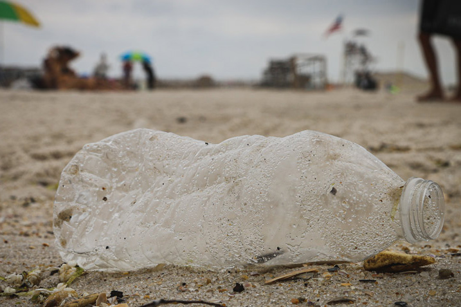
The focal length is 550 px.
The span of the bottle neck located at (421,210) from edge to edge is 27 mm.
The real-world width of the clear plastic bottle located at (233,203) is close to 58 mm.
